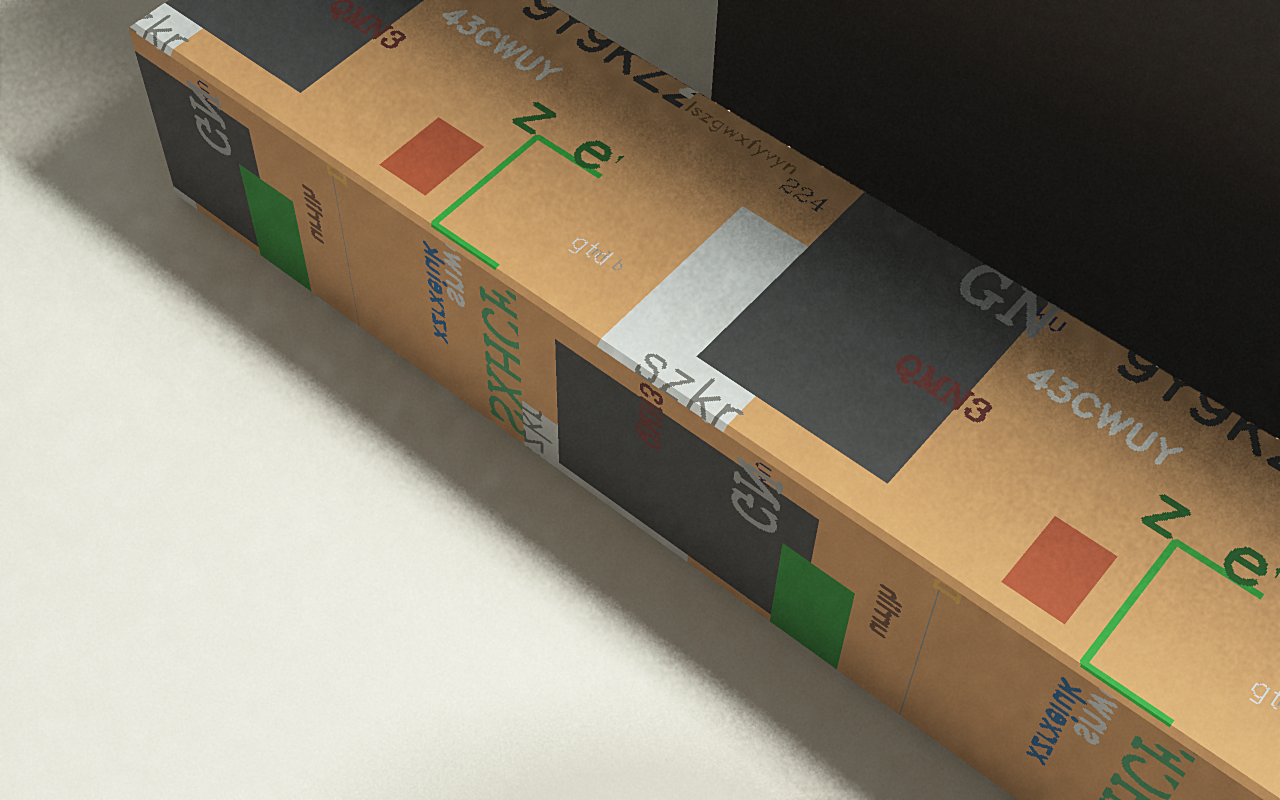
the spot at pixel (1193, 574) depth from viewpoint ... 21 cm.
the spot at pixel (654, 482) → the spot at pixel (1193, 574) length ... 7 cm.
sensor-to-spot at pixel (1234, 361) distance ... 25 cm.
